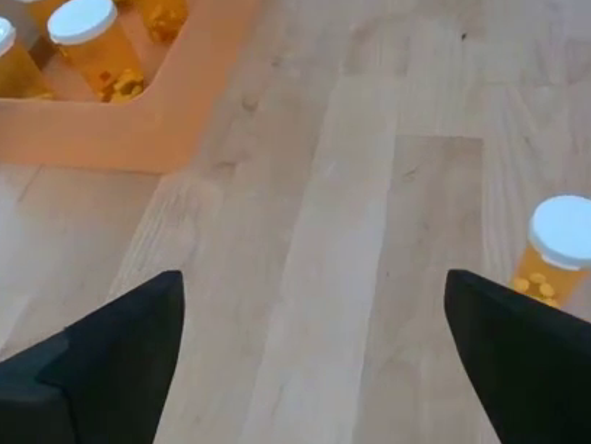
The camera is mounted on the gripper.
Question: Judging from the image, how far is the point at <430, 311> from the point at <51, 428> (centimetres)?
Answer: 19

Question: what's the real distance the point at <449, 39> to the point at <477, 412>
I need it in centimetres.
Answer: 24

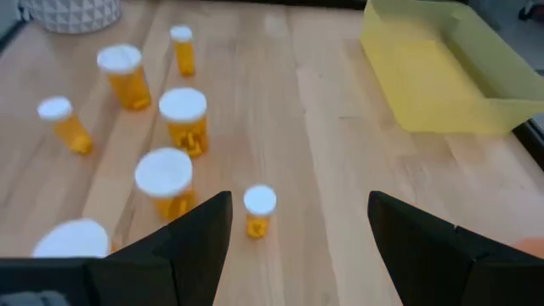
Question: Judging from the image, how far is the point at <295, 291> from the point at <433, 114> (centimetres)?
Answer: 27

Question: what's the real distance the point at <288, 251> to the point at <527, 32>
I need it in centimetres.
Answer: 336

